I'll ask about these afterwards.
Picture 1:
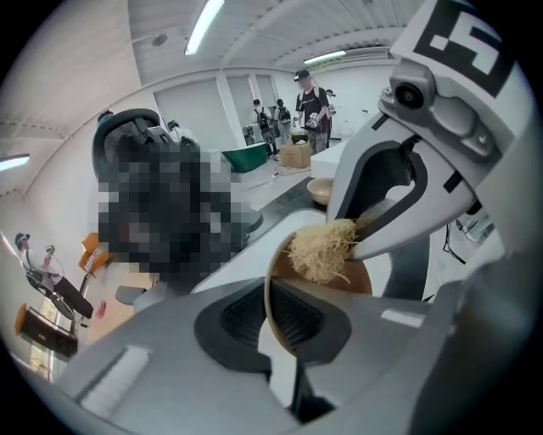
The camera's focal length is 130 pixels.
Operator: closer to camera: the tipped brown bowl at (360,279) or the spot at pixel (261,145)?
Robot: The tipped brown bowl at (360,279)
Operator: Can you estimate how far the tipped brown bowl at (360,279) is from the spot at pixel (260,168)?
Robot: 3.26m
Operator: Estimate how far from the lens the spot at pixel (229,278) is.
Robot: 0.28m
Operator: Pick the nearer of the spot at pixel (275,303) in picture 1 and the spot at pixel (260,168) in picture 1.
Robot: The spot at pixel (275,303) in picture 1
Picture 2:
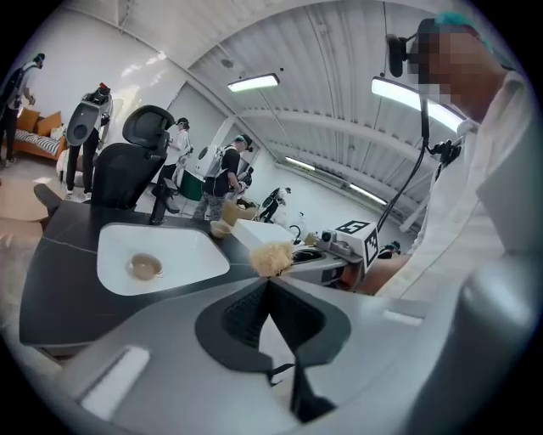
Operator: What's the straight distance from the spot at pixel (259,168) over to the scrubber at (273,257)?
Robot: 4.87m
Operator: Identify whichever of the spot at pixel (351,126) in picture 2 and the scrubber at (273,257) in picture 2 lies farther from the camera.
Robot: The spot at pixel (351,126) in picture 2
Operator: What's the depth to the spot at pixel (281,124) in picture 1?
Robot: 3.07m
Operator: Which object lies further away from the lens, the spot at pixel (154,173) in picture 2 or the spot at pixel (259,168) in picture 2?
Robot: The spot at pixel (259,168) in picture 2
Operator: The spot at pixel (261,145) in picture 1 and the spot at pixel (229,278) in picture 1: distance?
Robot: 3.36m
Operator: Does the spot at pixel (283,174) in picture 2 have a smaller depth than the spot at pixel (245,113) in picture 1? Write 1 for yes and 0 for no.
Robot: 0
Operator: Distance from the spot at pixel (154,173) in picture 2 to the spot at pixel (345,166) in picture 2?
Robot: 3.96m
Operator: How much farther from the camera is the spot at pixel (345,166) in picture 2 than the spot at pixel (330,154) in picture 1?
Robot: 1.79m
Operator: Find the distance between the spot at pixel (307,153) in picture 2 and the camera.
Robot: 3.65m
